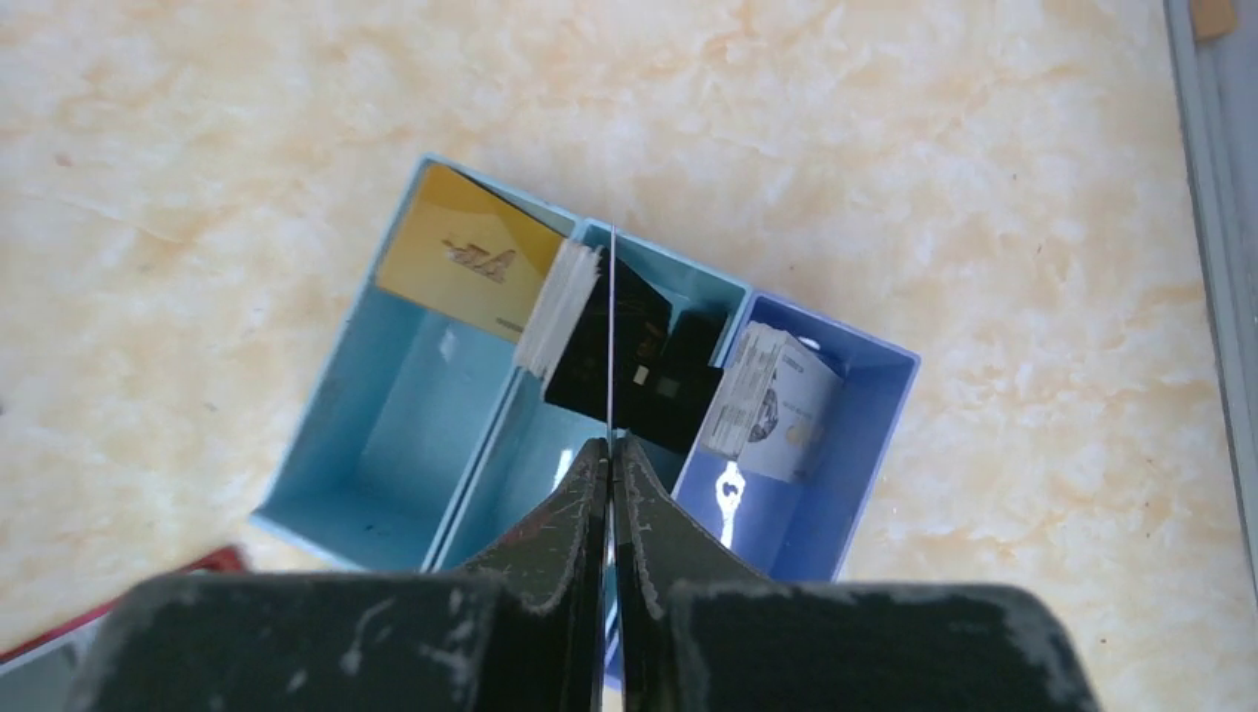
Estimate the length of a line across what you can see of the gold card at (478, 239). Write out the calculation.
Physical size ≈ 5.3 cm
Endpoints: (444, 311), (498, 198)
Size in the image = √((498 - 444)² + (311 - 198)²) = 125 px
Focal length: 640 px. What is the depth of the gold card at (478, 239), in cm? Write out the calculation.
Distance from the camera = focal length · physical size / size in the image = 640 · 5.3 / 125 = 27.1 cm
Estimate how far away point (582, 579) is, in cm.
7.5
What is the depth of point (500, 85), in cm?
34.0
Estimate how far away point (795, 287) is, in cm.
33.3
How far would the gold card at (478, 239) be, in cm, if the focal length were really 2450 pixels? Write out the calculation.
Distance from the camera = focal length · physical size / size in the image = 2450 · 5.3 / 125 = 103.9 cm
